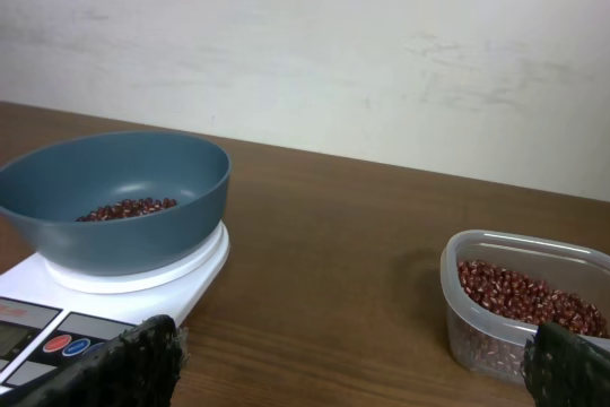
Sideways distance, fingertips to the bowl at 92,171? Use a full sentence. Answer: With respect to the gripper tips, the lateral displacement of the bowl at 92,171 is 257 mm left.
By how much, and which way, is the white digital scale at 69,309 off to the side of the gripper? Use a full sentence. Answer: Lining my fingers up with the white digital scale at 69,309 takes a sideways move of 217 mm left.
How far ahead of the fingertips is the bowl at 92,171, measured along the gripper's pointing direction? Use a full sentence. Answer: Projected onto the approach axis, the distance from the fingertips to the bowl at 92,171 comes to 256 mm.
how far is the white digital scale at 69,309 in front of gripper along the direction its pointing
Use a full sentence. Answer: The axial distance from the jaws to the white digital scale at 69,309 is 141 mm.
